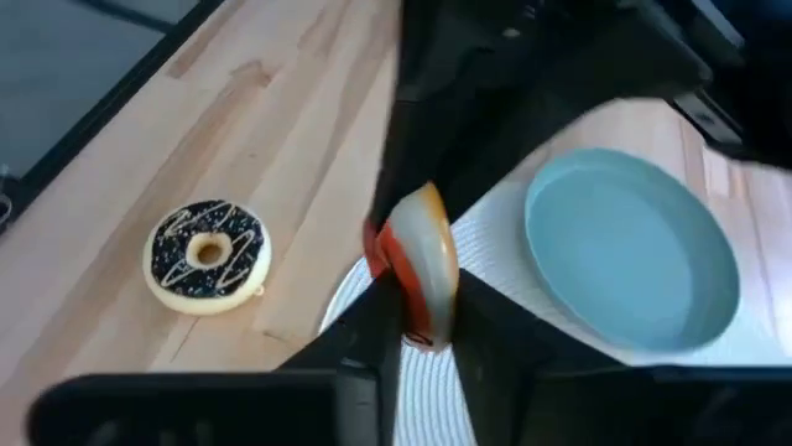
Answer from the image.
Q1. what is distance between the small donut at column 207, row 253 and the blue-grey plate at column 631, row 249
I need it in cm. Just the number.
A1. 34.2

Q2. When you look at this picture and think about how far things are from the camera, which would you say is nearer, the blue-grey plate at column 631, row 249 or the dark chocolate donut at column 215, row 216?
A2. dark chocolate donut

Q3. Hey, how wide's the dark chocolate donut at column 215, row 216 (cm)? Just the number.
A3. 7.0

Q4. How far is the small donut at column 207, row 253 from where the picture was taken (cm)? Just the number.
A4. 26.9

